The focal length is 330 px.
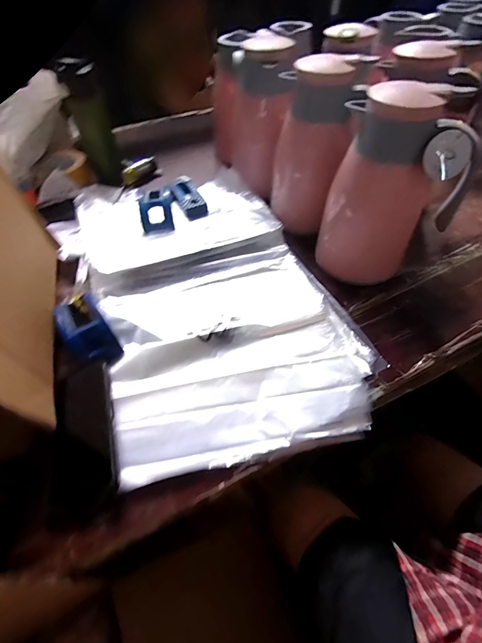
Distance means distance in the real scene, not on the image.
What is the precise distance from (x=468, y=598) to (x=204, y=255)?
58.0 centimetres

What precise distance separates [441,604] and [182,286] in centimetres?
51.5

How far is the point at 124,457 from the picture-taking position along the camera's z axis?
36.7 centimetres

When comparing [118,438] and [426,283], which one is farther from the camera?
[426,283]

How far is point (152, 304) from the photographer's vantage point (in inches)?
19.75

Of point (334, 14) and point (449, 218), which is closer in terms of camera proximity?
point (449, 218)

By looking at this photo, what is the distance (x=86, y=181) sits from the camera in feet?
2.454

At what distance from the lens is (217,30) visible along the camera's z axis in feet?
5.689

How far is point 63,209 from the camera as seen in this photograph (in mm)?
707

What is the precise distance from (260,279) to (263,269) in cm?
2.3

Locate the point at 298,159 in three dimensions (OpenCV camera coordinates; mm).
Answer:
(101, -283, 573)

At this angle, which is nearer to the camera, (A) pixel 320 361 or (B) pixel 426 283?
(A) pixel 320 361

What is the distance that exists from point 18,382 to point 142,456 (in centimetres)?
15.2

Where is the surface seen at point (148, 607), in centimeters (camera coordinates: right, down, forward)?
(-10.8, 33.4, 38.2)

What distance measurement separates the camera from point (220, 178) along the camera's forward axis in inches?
28.13

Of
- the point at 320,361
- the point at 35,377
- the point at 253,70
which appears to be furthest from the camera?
the point at 253,70

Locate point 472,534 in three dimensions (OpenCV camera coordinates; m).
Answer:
(0.317, 0.292, 0.447)

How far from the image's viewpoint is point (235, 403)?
1.332 ft

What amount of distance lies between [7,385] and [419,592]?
492mm

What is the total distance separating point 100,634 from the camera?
0.370 meters

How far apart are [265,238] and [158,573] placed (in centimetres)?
51.9

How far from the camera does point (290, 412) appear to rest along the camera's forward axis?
1.293ft

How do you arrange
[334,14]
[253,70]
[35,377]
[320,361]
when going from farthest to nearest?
[334,14] → [253,70] → [320,361] → [35,377]
